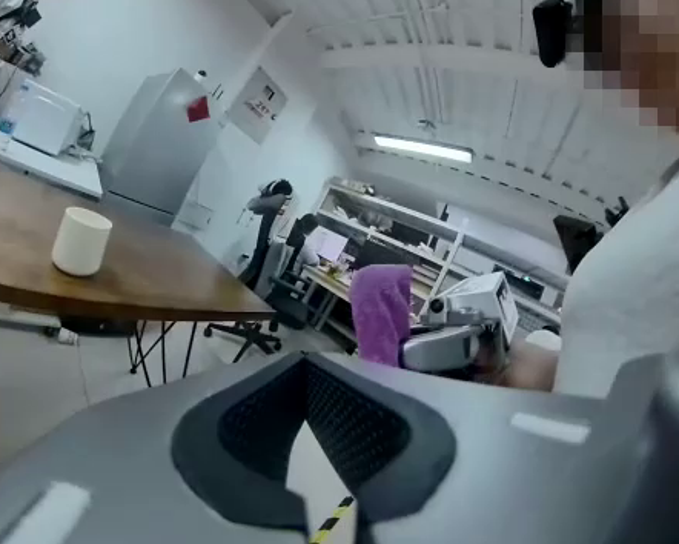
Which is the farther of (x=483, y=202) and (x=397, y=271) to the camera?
(x=483, y=202)

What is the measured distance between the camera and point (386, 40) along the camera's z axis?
63.65 inches

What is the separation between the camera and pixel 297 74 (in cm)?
193.4

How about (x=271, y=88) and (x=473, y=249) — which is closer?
(x=271, y=88)

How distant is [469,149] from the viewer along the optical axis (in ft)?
7.190

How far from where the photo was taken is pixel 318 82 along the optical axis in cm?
222.4

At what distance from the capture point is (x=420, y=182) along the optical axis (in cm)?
362.0

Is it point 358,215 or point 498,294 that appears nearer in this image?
point 498,294

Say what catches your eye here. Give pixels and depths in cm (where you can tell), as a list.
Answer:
- cloth (381, 312): 19.0 cm
- mug (83, 242)

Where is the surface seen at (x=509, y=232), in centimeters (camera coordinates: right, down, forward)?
(276.0, -54.7, 339.2)

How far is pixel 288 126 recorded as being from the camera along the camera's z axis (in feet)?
7.276

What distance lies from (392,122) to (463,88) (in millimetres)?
1252

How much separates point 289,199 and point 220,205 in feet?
3.140

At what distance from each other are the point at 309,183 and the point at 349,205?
935 millimetres

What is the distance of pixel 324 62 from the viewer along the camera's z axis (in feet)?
6.654

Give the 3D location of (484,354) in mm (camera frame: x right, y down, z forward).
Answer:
(159, 92, 239)

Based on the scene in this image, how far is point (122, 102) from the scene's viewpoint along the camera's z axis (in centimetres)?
98.3

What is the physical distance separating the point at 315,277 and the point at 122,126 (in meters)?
2.004
